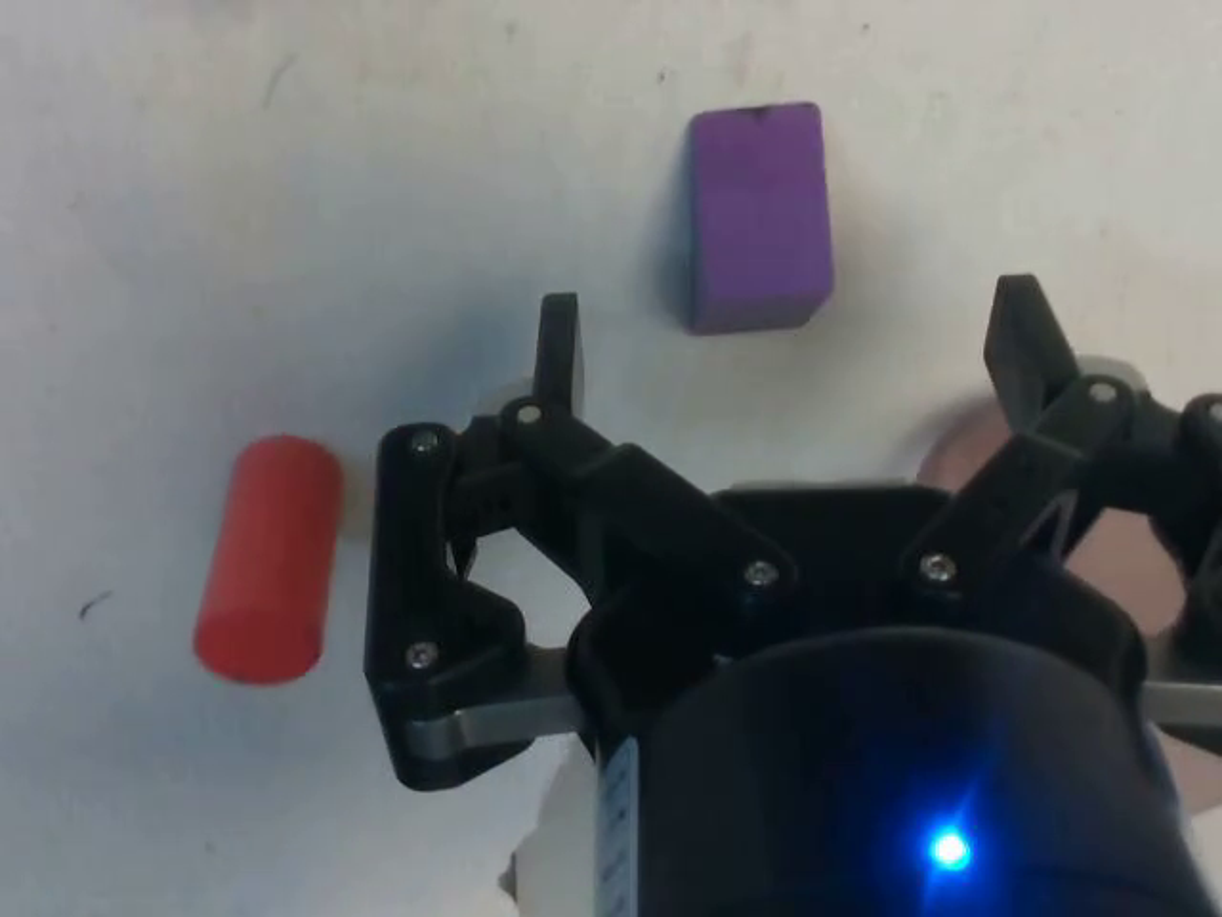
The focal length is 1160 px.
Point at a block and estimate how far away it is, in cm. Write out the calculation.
Position in the image: (757, 157)
Edge pixels: (749, 110), (763, 329)
Span in the image = √((763 − 749)² + (329 − 110)²) = 219 px
Actual span ≈ 5.2 cm
Distance = focal length × actual span ÷ span in the image = 1160 × 5.2 ÷ 219 = 27.5 cm
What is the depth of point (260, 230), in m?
0.267
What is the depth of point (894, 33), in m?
0.249
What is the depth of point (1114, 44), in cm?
25.4
